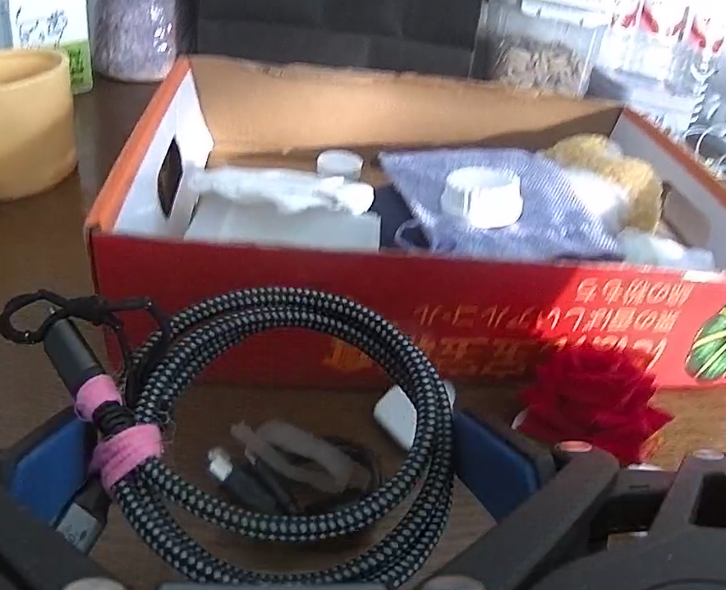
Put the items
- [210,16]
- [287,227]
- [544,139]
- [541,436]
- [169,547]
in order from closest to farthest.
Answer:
[169,547]
[541,436]
[287,227]
[544,139]
[210,16]

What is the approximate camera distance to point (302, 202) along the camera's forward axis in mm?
273

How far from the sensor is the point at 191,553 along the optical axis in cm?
11.7

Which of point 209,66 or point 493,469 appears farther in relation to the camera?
point 209,66

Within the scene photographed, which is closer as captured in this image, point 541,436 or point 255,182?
point 541,436

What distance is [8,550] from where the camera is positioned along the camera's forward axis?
0.06m

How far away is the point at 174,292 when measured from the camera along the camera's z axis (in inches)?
8.25

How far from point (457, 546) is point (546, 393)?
66 mm

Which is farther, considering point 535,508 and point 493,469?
point 493,469

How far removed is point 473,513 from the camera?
211mm

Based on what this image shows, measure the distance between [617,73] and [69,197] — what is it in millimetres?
527

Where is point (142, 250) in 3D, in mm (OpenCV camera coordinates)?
(-74, -15, 198)

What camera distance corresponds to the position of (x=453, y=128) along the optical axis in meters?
0.42

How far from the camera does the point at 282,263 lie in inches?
8.10

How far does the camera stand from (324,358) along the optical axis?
0.24m

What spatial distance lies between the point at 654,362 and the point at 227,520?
215 millimetres

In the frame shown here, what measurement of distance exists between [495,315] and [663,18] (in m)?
0.53

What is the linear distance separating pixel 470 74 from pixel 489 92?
0.16 m

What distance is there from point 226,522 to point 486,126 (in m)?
0.36

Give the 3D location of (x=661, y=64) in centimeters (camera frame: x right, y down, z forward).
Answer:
(34.2, -24.8, 59.5)

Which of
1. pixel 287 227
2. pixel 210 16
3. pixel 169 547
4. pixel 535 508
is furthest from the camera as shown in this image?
pixel 210 16

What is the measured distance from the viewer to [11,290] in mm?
271

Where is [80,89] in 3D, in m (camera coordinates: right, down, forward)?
(-0.257, -0.191, 0.502)
